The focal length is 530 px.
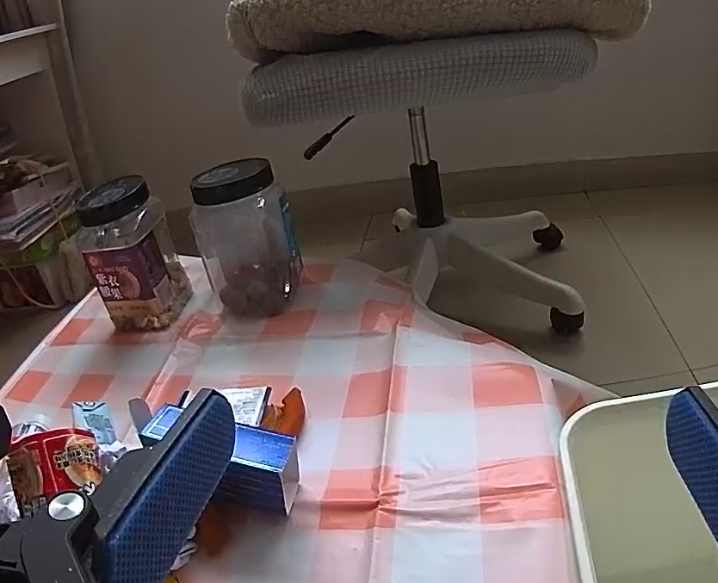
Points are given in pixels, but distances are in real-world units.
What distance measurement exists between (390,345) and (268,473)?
8.43 inches

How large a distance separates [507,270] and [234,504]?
25.43 inches

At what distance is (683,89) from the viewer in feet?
3.814

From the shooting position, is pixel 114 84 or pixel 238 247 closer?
pixel 238 247

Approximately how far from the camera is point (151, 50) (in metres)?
1.308

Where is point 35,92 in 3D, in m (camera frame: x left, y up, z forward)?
(1.004, 0.554, 1.303)

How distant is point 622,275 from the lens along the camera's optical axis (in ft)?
3.204

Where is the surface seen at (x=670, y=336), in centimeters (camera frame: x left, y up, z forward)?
(-52.5, -8.6, 79.4)

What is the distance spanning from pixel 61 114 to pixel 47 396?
3.727ft

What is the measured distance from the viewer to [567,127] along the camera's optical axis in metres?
1.282

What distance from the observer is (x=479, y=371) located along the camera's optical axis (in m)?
0.450

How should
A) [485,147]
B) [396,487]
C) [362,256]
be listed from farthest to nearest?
[485,147], [362,256], [396,487]

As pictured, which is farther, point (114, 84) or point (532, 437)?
point (114, 84)

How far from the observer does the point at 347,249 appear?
4.353 feet

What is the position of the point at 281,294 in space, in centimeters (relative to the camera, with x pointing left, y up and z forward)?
(8.9, -0.4, 60.0)

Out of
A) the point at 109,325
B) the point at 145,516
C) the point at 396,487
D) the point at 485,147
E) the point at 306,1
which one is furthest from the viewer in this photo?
the point at 485,147

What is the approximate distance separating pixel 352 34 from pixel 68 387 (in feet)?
1.773

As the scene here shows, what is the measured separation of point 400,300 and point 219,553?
13.17 inches

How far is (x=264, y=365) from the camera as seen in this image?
0.519 metres

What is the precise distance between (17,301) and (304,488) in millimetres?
1437

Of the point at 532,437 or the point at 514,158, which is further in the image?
the point at 514,158

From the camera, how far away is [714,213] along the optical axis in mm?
1099

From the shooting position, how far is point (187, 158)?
4.805 feet
